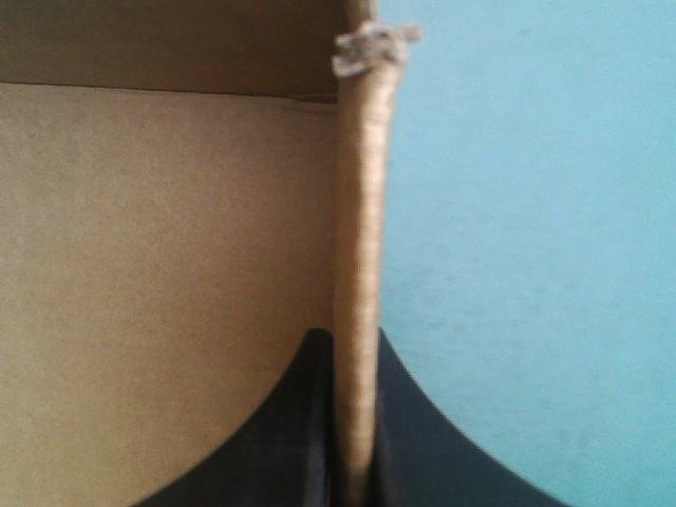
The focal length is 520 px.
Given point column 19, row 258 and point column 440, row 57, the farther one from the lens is point column 440, row 57.
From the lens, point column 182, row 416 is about 21.2cm away.
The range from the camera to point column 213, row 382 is 21.2cm.
